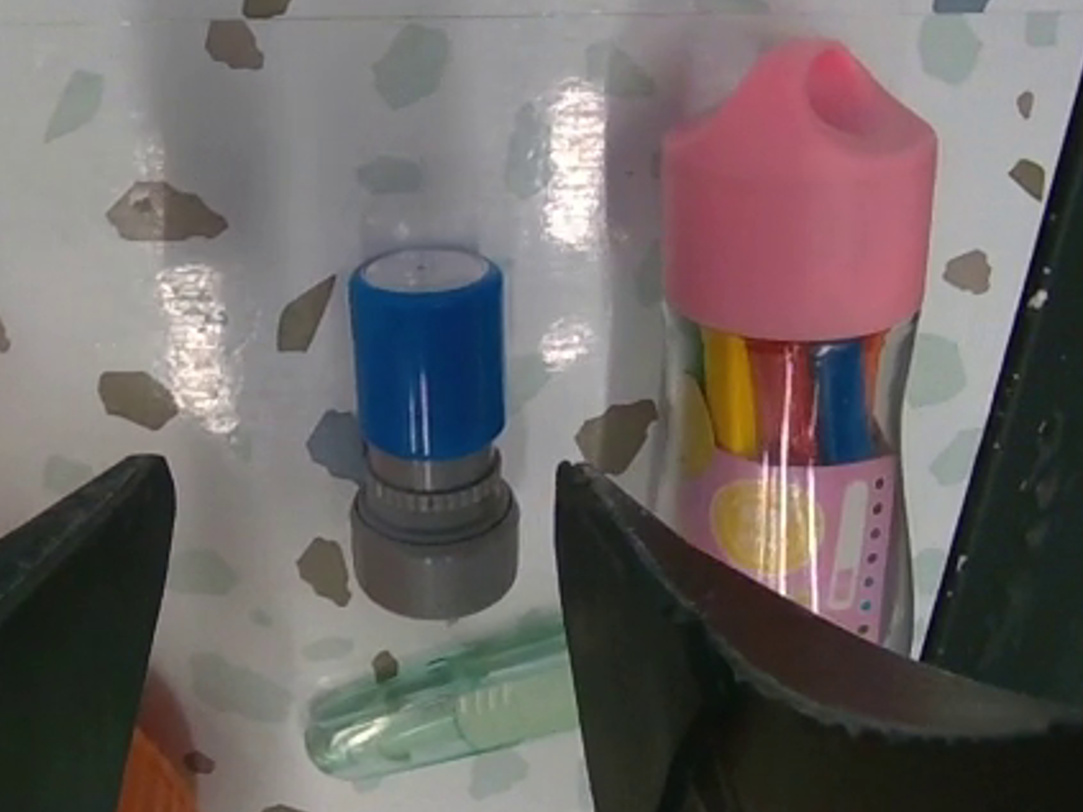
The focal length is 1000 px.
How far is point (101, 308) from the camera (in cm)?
18.9
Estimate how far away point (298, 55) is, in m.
0.171
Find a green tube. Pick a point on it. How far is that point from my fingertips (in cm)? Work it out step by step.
Where the fingertips would meet: pixel (360, 475), depth ≈ 14.8 cm
Green tube: pixel (497, 692), depth ≈ 22.1 cm
Forward = object depth − fingertip depth = 22.1 − 14.8 = 7.3 cm
Right of the fingertips ≈ 2.6 cm
Down from the fingertips ≈ 6.1 cm
Distance = √(forward² + right² + down²) = √(7.3² + 2.6² + 6.1²) = 9.9 cm
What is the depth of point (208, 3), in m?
0.167
